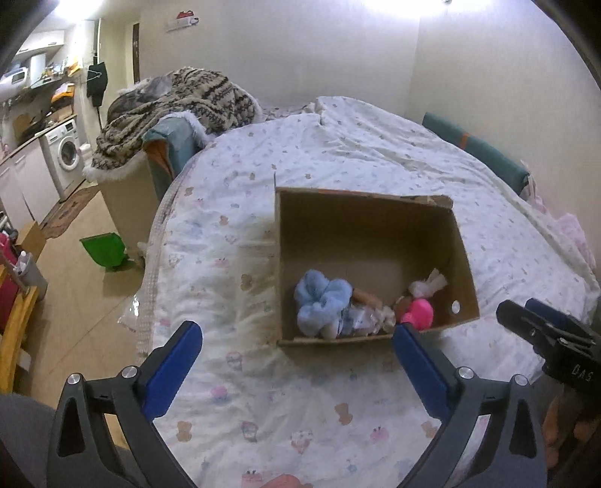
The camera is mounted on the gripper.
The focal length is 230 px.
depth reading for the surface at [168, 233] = 372 mm
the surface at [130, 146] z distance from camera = 512 mm
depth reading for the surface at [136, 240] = 832 mm
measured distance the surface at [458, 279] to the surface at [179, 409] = 430 mm
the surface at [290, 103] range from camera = 1400 mm
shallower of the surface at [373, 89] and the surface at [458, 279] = the surface at [458, 279]
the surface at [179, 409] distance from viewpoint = 205 mm
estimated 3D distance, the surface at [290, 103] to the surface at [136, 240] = 1343 mm
